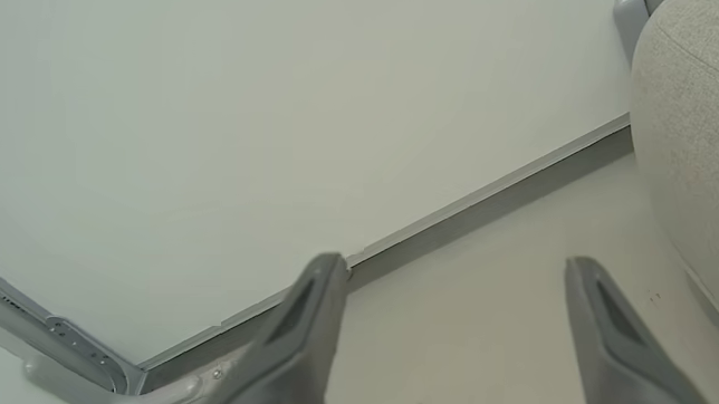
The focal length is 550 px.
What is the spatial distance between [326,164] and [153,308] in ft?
1.350

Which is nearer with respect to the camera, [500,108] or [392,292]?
[500,108]

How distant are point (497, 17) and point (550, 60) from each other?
0.312 feet

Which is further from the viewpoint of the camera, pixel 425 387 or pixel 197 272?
pixel 197 272

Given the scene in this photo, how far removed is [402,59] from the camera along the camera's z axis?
73.3cm

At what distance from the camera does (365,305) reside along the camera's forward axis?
0.920m

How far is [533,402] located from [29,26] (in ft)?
2.460

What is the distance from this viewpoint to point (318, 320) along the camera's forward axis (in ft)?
0.306

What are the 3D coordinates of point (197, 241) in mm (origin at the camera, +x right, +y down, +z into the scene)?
(-250, 64, 888)

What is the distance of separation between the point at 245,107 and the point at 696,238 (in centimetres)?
58.3

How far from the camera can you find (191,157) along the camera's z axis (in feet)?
2.665

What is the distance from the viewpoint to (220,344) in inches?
40.66

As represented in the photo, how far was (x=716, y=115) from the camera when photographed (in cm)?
31.7

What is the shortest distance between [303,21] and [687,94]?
48.6cm

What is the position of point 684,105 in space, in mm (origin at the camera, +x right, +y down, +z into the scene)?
(222, -68, 353)

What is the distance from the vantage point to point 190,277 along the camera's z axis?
0.923m

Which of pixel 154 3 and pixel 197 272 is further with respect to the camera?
pixel 197 272

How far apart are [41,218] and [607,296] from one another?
931mm

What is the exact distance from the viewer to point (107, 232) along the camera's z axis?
882 mm

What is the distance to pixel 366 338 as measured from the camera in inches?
33.61

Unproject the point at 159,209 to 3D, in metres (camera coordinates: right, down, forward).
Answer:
(-0.293, 0.013, 0.856)
